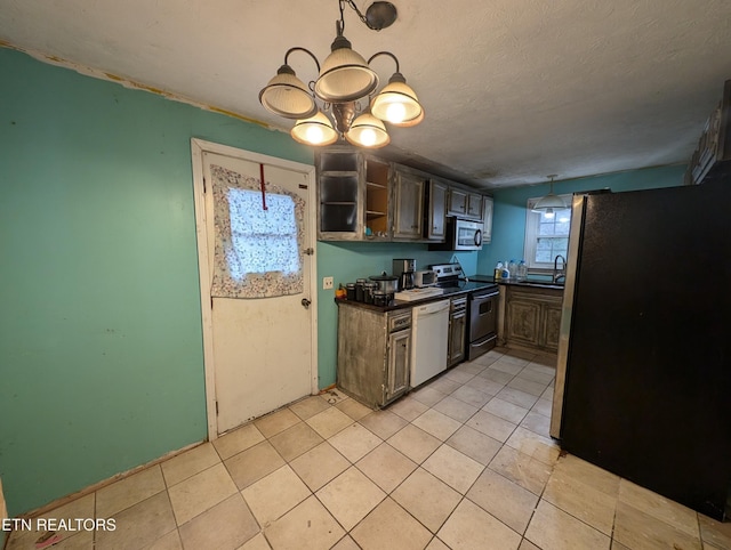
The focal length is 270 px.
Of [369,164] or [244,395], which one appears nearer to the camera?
[244,395]

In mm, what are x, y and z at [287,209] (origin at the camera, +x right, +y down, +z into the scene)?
(-680, -571, 2367)

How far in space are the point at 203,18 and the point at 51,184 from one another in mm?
1215

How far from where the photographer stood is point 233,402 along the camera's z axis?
2223 mm

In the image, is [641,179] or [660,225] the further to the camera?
[641,179]

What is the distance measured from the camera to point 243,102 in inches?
75.2

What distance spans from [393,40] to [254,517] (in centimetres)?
260

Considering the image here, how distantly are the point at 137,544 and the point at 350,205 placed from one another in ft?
8.49

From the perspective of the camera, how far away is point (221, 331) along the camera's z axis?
2.12m

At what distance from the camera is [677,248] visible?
1.60 m

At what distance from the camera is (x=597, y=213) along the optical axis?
1.84 metres

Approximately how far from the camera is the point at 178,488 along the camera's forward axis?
67.2 inches

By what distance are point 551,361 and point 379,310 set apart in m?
2.69

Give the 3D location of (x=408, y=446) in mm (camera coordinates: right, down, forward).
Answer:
(324, 1301, 2061)

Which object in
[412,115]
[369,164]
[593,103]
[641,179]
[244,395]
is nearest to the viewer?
[412,115]

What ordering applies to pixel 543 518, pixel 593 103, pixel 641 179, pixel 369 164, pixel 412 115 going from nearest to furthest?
pixel 412 115, pixel 543 518, pixel 593 103, pixel 369 164, pixel 641 179

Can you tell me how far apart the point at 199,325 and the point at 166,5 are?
5.86 ft

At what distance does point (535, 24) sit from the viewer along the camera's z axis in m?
1.20

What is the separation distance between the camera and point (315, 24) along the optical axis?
1216 mm

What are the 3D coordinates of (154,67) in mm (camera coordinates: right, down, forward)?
(-1190, -1170, 1537)

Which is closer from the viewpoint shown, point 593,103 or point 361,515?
point 361,515

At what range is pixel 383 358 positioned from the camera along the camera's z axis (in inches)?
95.7

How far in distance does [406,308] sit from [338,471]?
4.49ft
